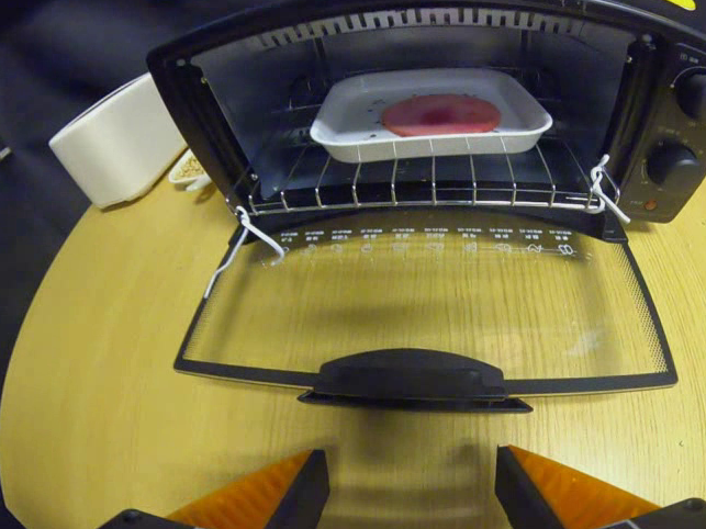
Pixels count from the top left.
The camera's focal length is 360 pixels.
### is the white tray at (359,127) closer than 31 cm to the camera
Yes.

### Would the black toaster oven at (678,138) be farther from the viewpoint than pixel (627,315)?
No.

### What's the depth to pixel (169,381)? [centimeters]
That's 23.2 cm.

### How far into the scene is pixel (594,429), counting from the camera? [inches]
It's about 5.7 in away.

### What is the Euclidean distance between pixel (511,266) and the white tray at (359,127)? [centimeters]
My estimate is 14.6 cm.

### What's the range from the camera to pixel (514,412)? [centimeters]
Close to 16.4 cm.

